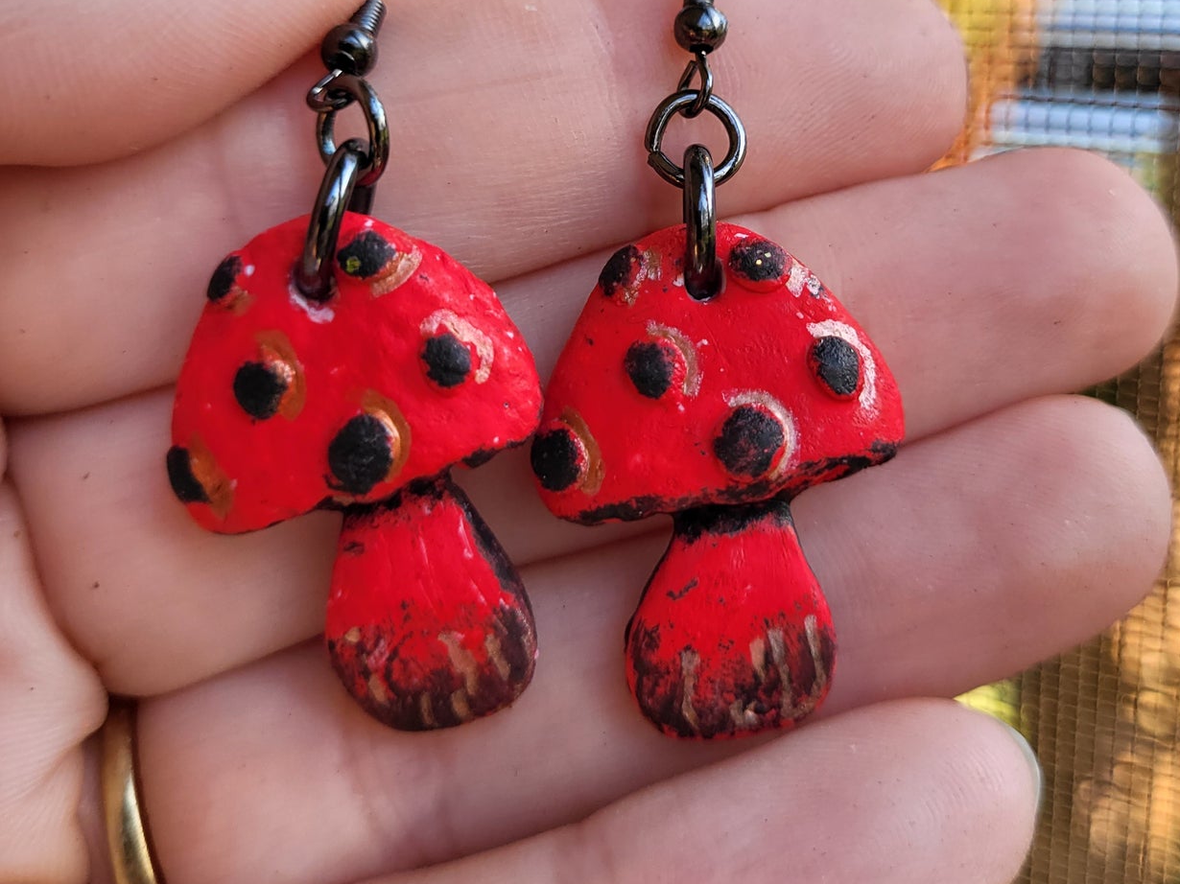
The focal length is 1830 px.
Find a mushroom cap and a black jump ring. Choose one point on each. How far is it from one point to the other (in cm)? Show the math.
Mushroom cap: at (342, 380), depth ≈ 12.4 cm
Black jump ring: at (329, 220), depth ≈ 12.3 cm
Gap in the image plane ≈ 1.1 cm
Depth gap = 12.4 - 12.3 = 0.1 cm
Total distance = √(gap in the image plane² + depth gap²) = √(1.1² + 0.1²) = 1.1 cm
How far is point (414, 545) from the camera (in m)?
0.125
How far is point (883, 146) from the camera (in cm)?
14.1
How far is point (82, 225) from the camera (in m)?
0.130
